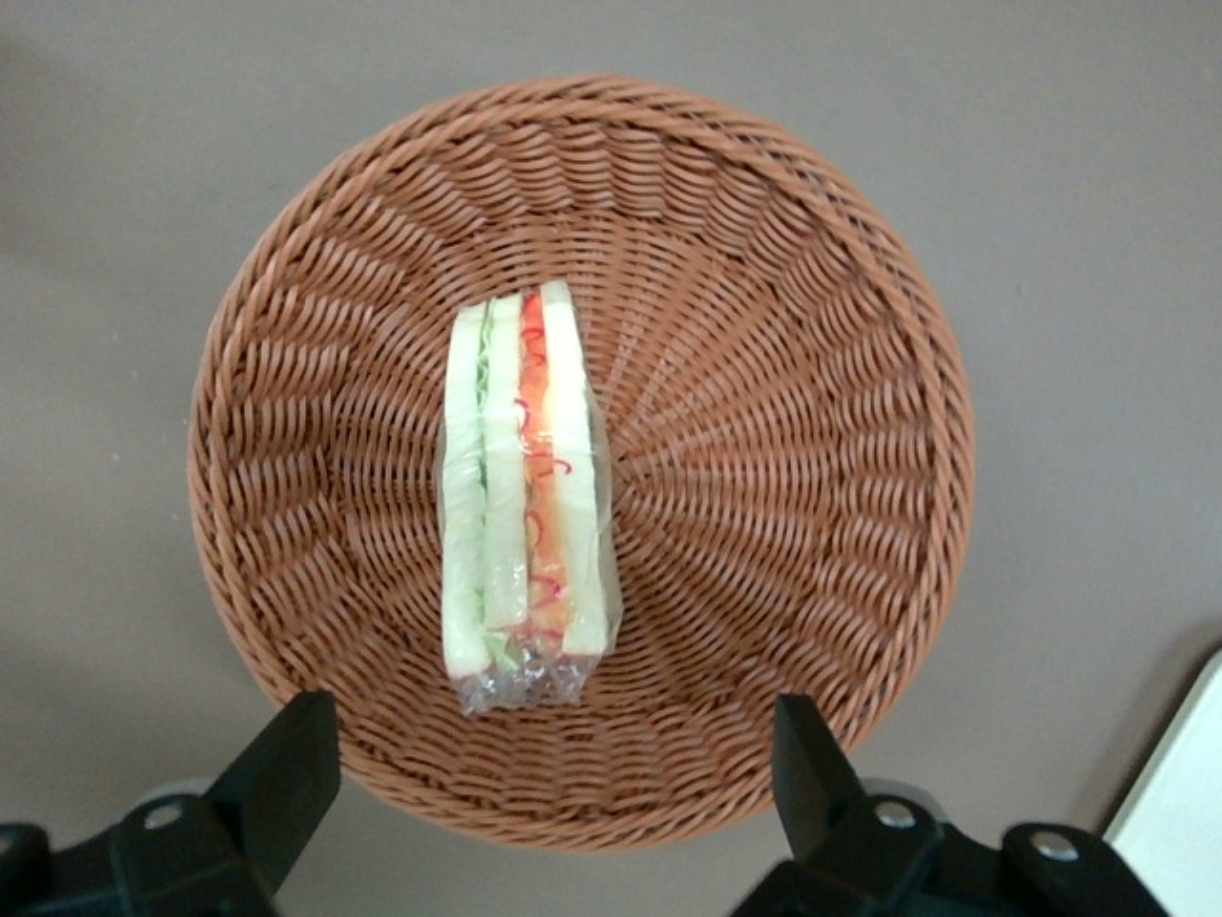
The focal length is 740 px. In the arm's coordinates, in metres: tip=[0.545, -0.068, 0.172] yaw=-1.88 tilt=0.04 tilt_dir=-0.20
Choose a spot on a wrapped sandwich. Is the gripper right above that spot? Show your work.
Wrapped sandwich: at (527, 495)
Going straight down, the gripper lands at: (573, 633)
Offset right in the picture ≈ -0.016 m
Offset up in the picture ≈ 0.036 m
Picture right, in the arm's axes = (cos(yaw), sin(yaw)) = (cos(-1.88), sin(-1.88)) = (-0.304, -0.953)
Picture up, in the arm's axes = (-sin(yaw), cos(yaw)) = (0.953, -0.304)
Move = offset right × picture right + offset up × picture up = -0.016 × (-0.304, -0.953) + 0.036 × (0.953, -0.304) = (0.039, 0.004) m
Target = tip + move = (0.545, -0.068) + (0.039, 0.004) = (0.584, -0.064) m
Length of the move = √(0.039² + 0.004²) = 0.039 m
Lined up (within 0.02 m)? 0.039 ≥ 0.02, so no
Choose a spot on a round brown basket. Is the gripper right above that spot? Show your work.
Round brown basket: at (804, 287)
Going straight down, the gripper lands at: (573, 633)
Offset right in the picture ≈ 0.087 m
Offset up in the picture ≈ 0.105 m
Picture right, in the arm's axes = (cos(yaw), sin(yaw)) = (cos(-1.88), sin(-1.88)) = (-0.304, -0.953)
Picture up, in the arm's axes = (-sin(yaw), cos(yaw)) = (0.953, -0.304)
Move = offset right × picture right + offset up × picture up = 0.087 × (-0.304, -0.953) + 0.105 × (0.953, -0.304) = (0.074, -0.115) m
Target = tip + move = (0.545, -0.068) + (0.074, -0.115) = (0.619, -0.183) m
Length of the move = √(0.074² + (-0.115)²) = 0.137 m
Lined up (within 0.02 m)? 0.137 ≥ 0.02, so no
